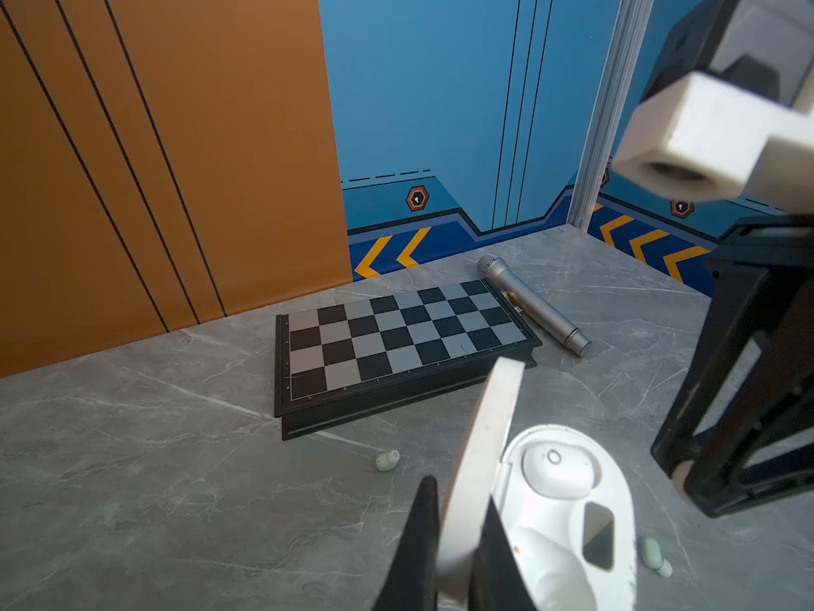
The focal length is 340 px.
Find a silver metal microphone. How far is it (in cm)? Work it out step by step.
Pixel: (494, 270)
Edges: (480, 257), (585, 348)
Span in pixels = √((585 - 480)² + (348 - 257)²) = 139 px
Real span ≈ 22.5 cm
Distance from the camera = focal length · real span / span in pixels = 340 · 22.5 / 139 = 55.0 cm
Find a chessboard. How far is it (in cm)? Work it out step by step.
Pixel: (372, 355)
Edges: (275, 380), (514, 310)
Span in pixels = √((514 - 275)² + (380 - 310)²) = 249 px
Real span ≈ 31.3 cm
Distance from the camera = focal length · real span / span in pixels = 340 · 31.3 / 249 = 42.7 cm
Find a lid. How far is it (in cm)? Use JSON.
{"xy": [473, 474], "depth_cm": 7.5}
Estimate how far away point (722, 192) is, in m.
0.095
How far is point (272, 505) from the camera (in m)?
0.310
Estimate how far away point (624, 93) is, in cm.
72.0
